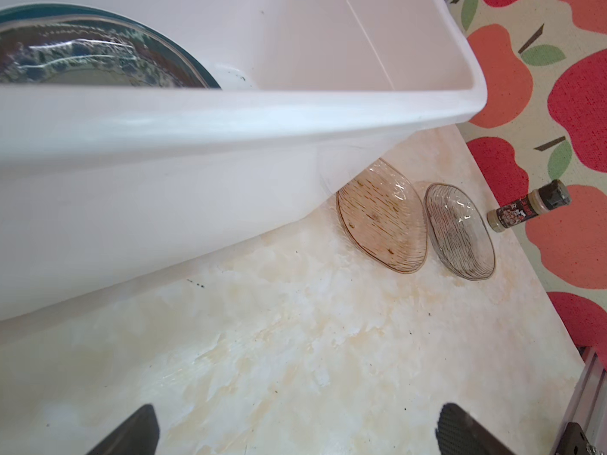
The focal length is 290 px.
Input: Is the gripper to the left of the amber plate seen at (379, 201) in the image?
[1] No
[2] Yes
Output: [2] Yes
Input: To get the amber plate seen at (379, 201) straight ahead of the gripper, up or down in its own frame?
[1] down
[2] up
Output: [1] down
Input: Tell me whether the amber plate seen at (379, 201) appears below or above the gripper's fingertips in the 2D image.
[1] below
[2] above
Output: [2] above
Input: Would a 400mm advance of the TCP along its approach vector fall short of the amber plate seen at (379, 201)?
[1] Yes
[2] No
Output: [2] No
